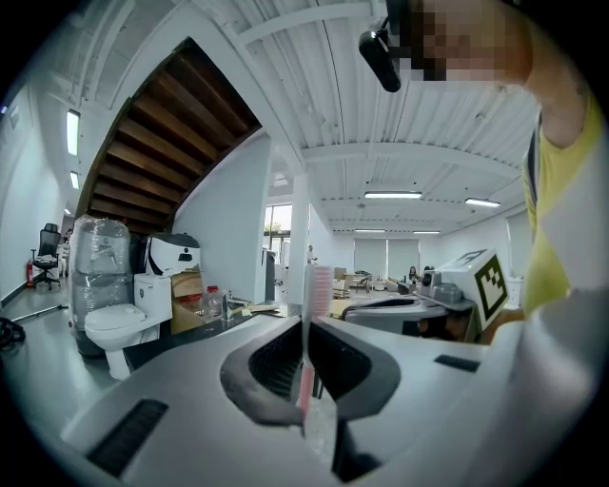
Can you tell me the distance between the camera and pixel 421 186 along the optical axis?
8.482 ft

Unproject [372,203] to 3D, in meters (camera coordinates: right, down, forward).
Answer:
(1.783, -1.092, 3.450)

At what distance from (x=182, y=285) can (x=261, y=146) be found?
1.781 meters

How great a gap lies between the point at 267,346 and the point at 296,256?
214.1 centimetres

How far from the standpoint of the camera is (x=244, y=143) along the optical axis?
5.549 ft

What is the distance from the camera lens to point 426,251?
4.450 meters

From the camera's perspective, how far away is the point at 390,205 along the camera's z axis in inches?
133.07

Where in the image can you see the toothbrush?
(319, 283)

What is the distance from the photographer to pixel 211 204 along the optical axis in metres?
1.670

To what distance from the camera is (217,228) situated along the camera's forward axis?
5.166 feet

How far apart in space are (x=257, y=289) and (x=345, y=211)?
3.753 meters

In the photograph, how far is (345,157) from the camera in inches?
75.15

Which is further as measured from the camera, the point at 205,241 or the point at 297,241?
the point at 297,241

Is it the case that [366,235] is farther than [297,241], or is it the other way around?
[366,235]

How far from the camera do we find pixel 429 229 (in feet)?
13.191

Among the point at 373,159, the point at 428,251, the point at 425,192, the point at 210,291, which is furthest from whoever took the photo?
the point at 428,251

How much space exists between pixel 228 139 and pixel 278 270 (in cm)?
466.9

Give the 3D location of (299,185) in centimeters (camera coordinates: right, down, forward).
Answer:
(-8.0, -100.6, 233.8)
